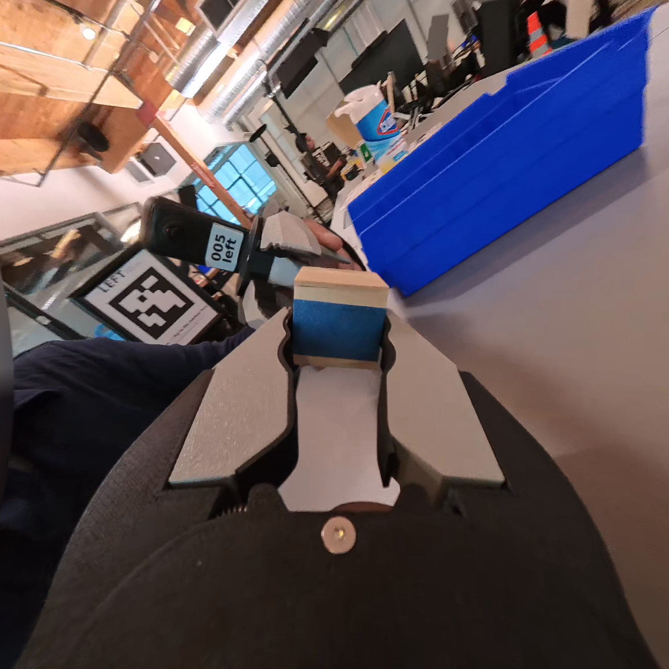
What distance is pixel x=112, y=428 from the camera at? 352 mm
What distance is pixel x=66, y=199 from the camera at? 3980 mm
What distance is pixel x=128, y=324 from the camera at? 806 mm
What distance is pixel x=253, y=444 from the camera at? 69 mm
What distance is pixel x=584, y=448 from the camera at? 145 mm
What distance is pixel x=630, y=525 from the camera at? 117 mm
